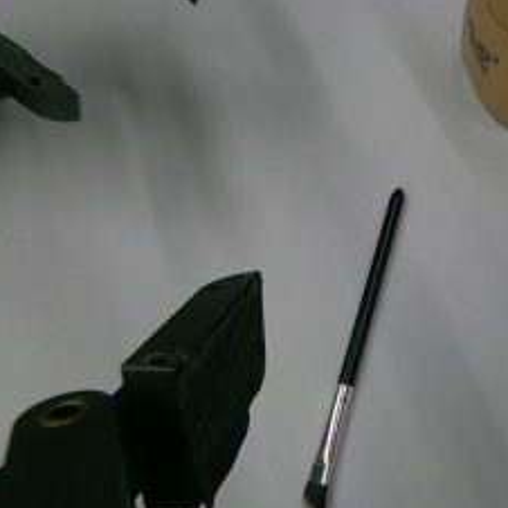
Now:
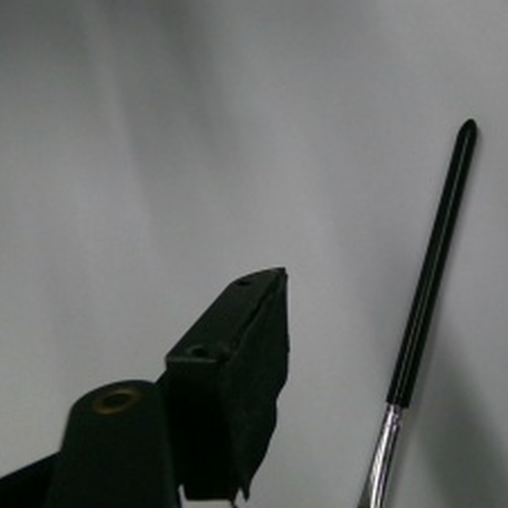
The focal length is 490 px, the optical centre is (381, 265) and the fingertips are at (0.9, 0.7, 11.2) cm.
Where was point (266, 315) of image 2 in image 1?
[235, 321]
